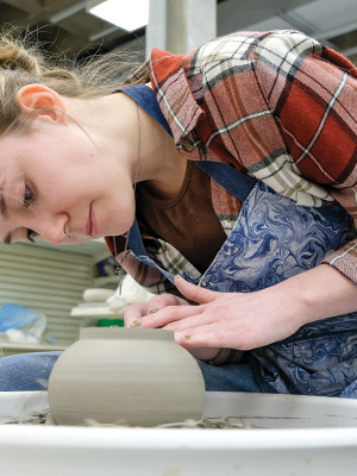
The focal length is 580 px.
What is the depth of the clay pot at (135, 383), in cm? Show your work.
Edge pixels: (48, 379), (204, 381)
True size ~ 15.6 cm
Apparent size = sqrt((204 - 48)**2 + (381 - 379)**2) = 156 px
Depth = focal length * true size / apparent size = 580 * 15.6 / 156 = 58.0 cm
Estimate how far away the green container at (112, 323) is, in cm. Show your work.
Edge pixels: (97, 322), (123, 322)
True size ~ 11.1 cm
Apparent size = 123 - 97 = 26 px
Depth = focal length * true size / apparent size = 580 * 11.1 / 26 = 247.6 cm
